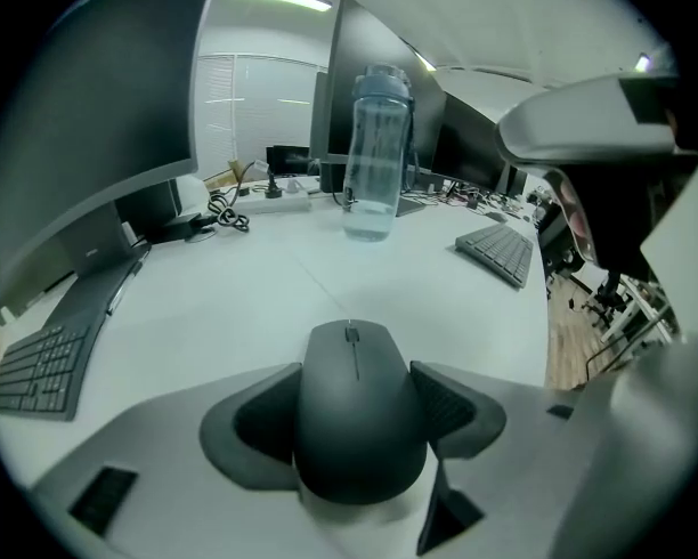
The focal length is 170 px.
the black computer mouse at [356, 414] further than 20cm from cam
no
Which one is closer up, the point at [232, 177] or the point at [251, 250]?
point at [251, 250]
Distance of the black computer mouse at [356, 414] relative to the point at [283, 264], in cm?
18.0
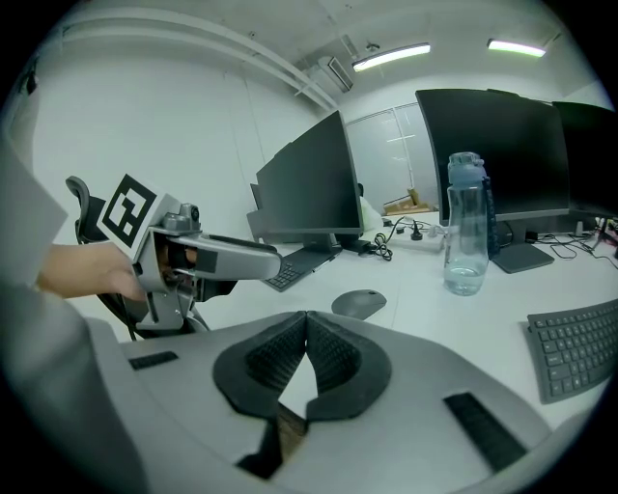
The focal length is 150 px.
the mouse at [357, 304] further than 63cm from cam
no
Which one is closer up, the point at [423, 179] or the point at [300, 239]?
point at [300, 239]
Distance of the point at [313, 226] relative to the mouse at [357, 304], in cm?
29.5
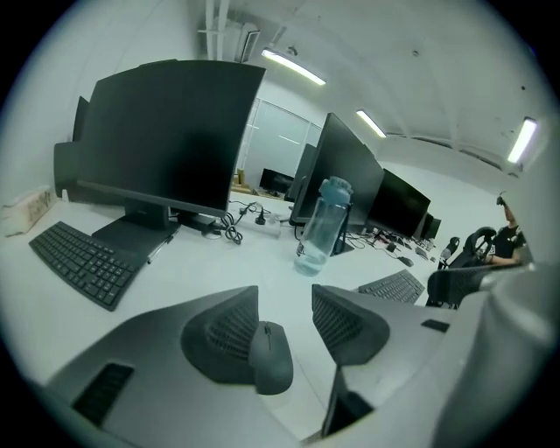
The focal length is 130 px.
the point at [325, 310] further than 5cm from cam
yes
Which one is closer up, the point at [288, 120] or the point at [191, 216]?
point at [191, 216]
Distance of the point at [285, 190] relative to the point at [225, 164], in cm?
257.0
